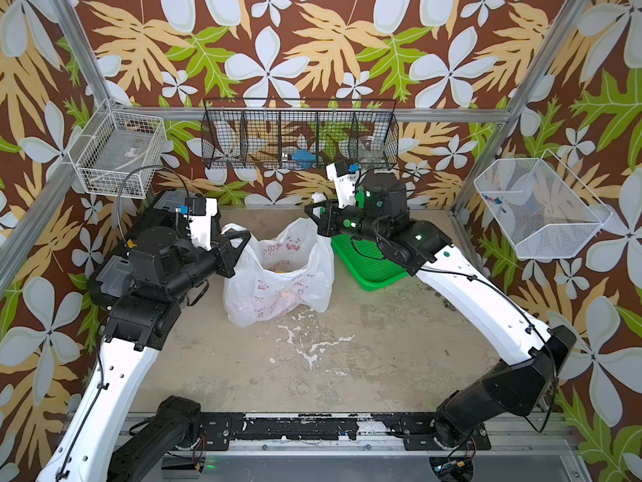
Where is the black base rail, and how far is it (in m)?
(417, 432), 0.753 m
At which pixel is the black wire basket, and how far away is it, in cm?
(267, 134), 99.8 cm
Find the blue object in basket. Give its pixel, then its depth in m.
(304, 159), 0.959 m
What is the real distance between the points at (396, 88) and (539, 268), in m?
0.632
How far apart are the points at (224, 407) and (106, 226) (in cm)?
62.8
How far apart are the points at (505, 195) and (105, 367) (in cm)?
114.0
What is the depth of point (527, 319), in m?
0.438
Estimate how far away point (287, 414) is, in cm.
78.5
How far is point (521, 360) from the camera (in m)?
0.428
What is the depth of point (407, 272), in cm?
53.0
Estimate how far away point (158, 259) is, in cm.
45.0
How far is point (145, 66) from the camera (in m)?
0.859
